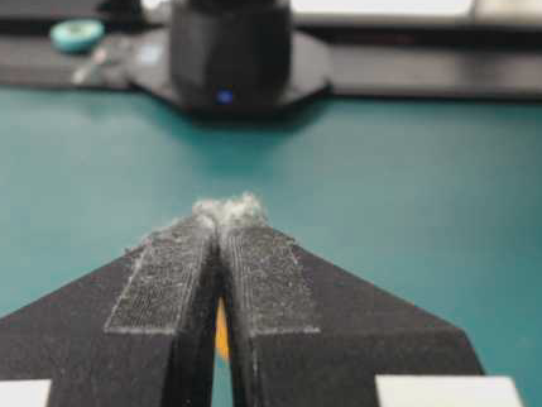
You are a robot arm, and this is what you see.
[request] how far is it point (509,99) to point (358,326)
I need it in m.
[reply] 0.832 m
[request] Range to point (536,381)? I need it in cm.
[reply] 53.8 cm
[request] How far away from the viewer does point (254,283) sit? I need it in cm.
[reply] 11.2 cm
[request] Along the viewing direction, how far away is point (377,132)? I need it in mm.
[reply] 810 mm
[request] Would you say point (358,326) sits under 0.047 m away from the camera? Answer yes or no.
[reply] no
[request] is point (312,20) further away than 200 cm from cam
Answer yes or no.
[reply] no
